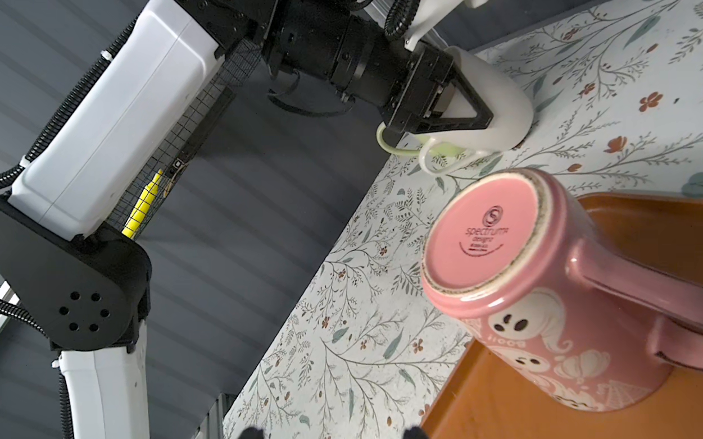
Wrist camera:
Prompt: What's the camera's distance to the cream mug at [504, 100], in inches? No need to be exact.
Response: Approx. 15 inches.

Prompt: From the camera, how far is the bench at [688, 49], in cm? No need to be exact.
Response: Approx. 32 centimetres.

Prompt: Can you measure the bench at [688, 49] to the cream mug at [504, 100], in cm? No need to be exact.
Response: Approx. 13 centimetres.

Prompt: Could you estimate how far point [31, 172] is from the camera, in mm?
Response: Approx. 261 millimetres.

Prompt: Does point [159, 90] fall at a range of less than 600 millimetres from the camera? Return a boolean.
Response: True

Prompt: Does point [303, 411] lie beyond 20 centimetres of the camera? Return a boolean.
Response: True

